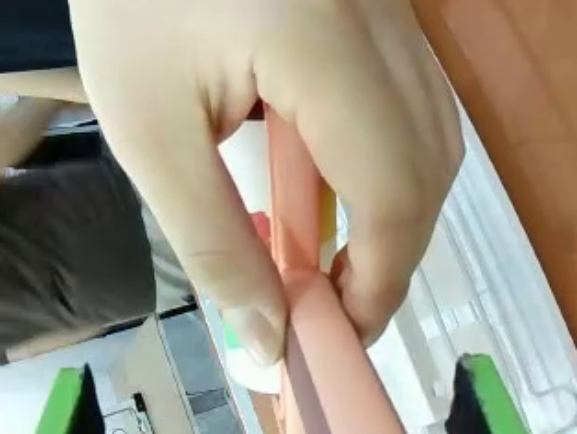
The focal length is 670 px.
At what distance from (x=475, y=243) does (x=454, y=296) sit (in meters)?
0.064

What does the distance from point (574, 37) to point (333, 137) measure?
0.993 ft

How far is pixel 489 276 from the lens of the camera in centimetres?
47.1

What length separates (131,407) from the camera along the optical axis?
7.686 ft

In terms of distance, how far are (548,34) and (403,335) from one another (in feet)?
0.729

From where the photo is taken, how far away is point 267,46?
0.164 m

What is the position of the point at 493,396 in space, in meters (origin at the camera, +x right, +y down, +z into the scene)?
(0.044, 0.039, 0.136)

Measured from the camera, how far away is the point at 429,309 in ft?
1.388

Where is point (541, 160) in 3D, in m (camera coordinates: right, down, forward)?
(0.178, -0.040, 0.446)

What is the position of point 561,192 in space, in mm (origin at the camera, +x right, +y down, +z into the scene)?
(188, -17, 433)

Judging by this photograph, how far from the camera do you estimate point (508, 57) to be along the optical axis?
45.1 centimetres

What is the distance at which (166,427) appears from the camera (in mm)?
2127

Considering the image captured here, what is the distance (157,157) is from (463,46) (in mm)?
374

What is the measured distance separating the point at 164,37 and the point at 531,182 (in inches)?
14.02

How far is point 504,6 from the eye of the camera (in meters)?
0.441

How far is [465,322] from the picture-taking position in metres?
0.427

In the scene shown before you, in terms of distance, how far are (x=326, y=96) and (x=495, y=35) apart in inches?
13.25

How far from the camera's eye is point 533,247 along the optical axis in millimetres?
466
